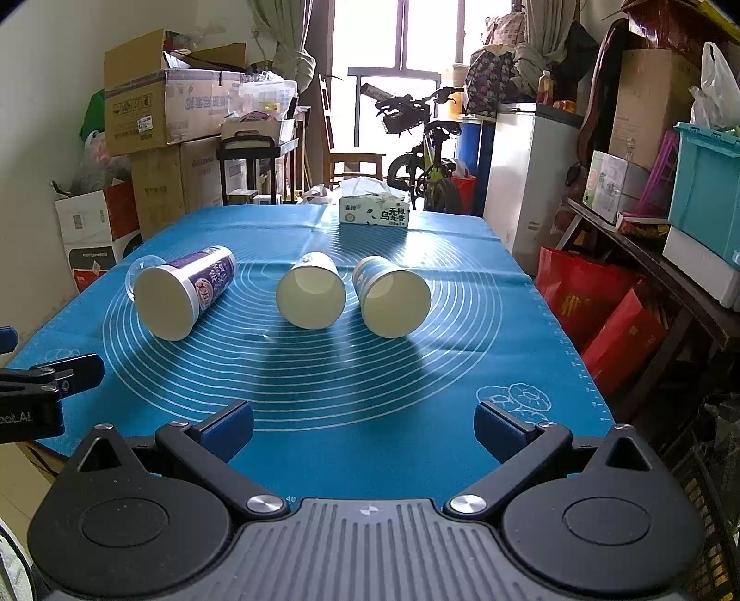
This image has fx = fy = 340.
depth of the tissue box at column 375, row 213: 24.5 in.
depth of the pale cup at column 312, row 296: 13.2 in.
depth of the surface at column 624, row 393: 32.0 in.
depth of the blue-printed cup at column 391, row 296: 12.7 in.
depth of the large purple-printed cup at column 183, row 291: 11.4 in.
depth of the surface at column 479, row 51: 64.4 in.
